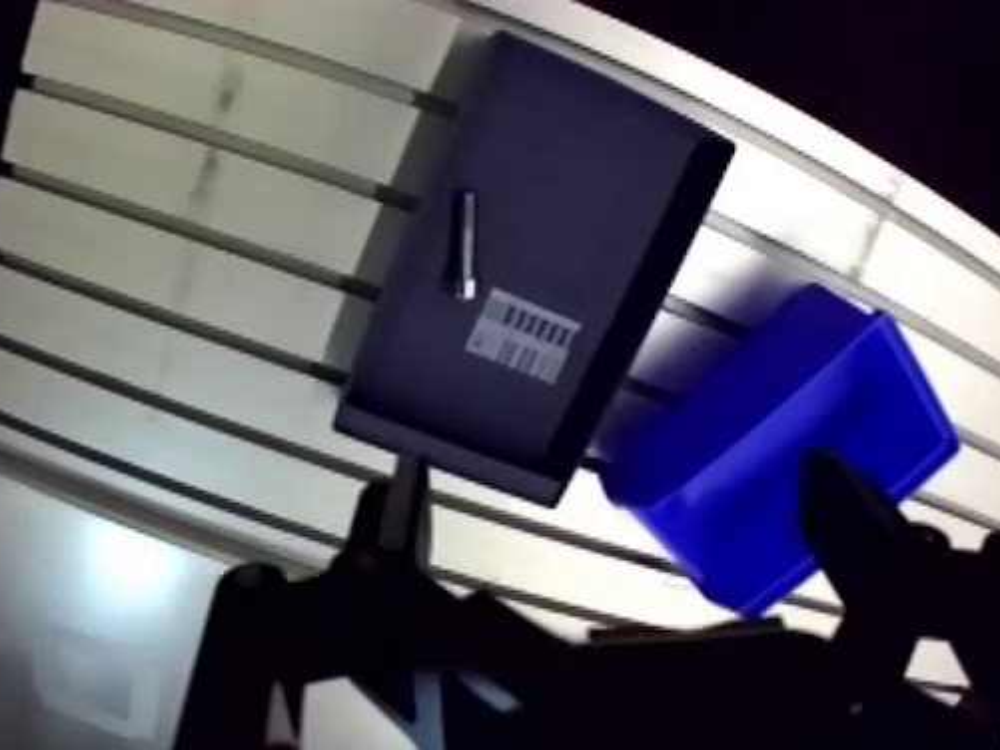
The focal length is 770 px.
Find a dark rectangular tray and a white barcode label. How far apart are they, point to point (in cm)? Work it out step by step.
Dark rectangular tray: at (589, 170), depth ~ 36.0 cm
White barcode label: at (519, 324), depth ~ 38.7 cm
Offset in the image plane ~ 8.1 cm
Depth offset = 38.7 - 36.0 = 2.7 cm
Total distance = sqrt(offset in the image plane**2 + depth offset**2) = sqrt(8.1**2 + 2.7**2) = 8.5 cm
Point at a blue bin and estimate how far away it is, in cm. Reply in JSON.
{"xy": [781, 447], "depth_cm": 42.8}
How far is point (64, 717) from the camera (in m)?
0.479
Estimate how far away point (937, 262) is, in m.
0.389
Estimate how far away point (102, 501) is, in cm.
42.1
